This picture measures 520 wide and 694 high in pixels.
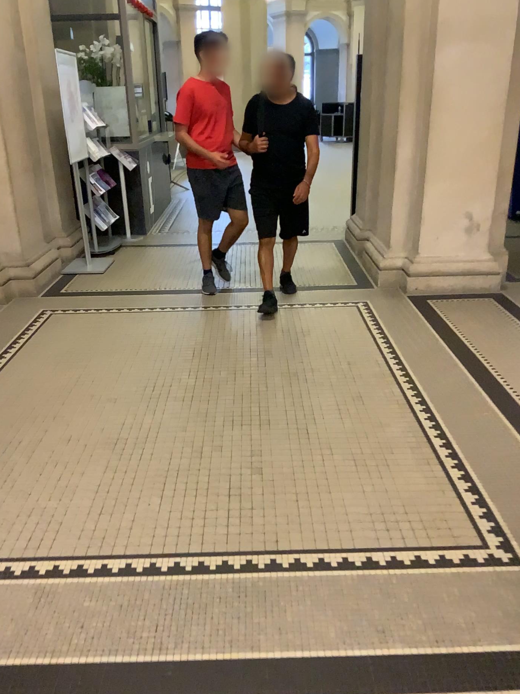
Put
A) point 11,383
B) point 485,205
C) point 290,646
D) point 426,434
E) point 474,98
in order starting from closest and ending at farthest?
point 290,646, point 426,434, point 11,383, point 474,98, point 485,205

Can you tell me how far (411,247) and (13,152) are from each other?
3132 millimetres

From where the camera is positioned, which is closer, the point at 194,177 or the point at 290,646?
the point at 290,646

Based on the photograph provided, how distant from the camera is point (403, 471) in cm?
247

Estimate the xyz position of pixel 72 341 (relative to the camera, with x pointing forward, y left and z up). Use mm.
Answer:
(3837, 1198, 36)

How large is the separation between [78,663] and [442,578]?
1.11 meters

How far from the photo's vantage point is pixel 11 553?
207 cm

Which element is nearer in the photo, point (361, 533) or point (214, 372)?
point (361, 533)

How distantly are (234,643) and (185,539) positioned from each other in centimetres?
46

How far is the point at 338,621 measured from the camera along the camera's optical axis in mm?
1773

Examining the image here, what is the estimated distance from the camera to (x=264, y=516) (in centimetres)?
222

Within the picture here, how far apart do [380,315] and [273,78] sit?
1.76 m

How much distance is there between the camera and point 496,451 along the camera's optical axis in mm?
2583

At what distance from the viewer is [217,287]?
4816 mm

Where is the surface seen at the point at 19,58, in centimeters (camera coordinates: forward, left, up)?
(459, 187, 223)

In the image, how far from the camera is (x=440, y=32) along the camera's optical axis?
4.07m

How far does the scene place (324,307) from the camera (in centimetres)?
435

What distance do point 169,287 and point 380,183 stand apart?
6.34 ft

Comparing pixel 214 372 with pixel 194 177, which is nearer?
pixel 214 372

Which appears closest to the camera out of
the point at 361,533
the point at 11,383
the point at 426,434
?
the point at 361,533

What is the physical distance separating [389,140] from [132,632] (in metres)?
4.01

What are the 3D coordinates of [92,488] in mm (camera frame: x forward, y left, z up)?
(2393, 665, -561)

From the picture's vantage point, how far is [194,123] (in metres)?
4.26
